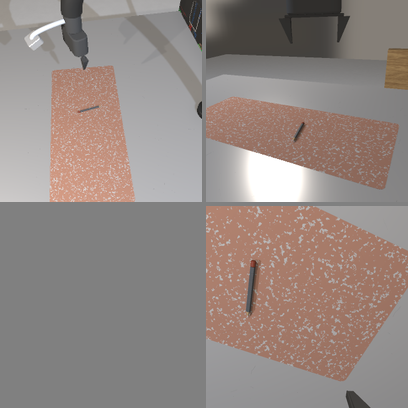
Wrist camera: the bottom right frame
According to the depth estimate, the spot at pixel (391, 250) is 32.9 cm from the camera.
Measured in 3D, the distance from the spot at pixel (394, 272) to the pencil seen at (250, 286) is 21.3 cm.
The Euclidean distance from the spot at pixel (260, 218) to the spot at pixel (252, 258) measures 5.5 cm.
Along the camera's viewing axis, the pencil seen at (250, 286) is 32.7 cm out.
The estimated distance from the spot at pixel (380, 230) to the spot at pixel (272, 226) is 14.7 cm.
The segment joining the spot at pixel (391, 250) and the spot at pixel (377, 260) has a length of 2.3 cm.
